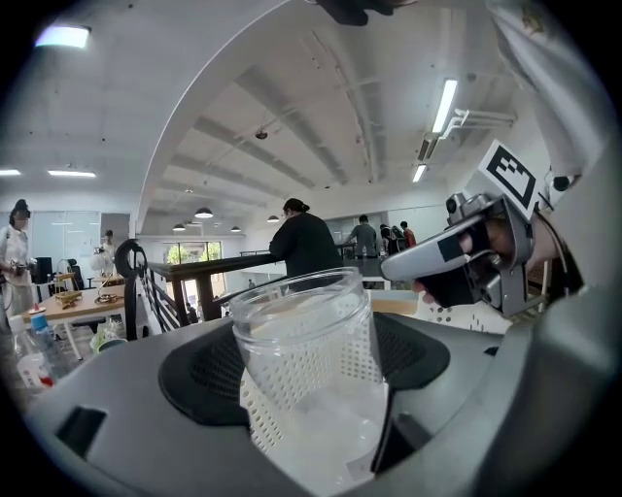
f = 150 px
Roughly how far is the spot at pixel (303,255) from the spot at pixel (299,111) in the actual scene? -> 2.9 m
Roughly how far is the spot at pixel (231,169) from the spot at pixel (354,131) in the actual scene? -> 3.7 m
Roughly how far is the spot at pixel (316,180) from the spot at pixel (328,155) in the actual scene? -> 1.9 m
Can you see whether the spot at pixel (328,155) or the spot at pixel (316,180) is farther from the camera? -> the spot at pixel (316,180)
Tell me how much more distant the spot at pixel (345,226) is than the spot at pixel (303,255). -> 5.1 m
The spot at pixel (354,131) is how far from the camera? -> 2.8 m
Depth reading at the spot at pixel (299,111)? -> 2.2 m
